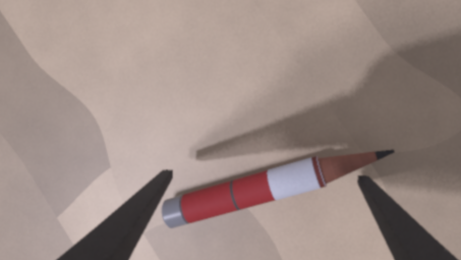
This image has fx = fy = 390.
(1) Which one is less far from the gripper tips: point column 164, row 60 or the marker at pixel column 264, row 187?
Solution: marker at pixel column 264, row 187
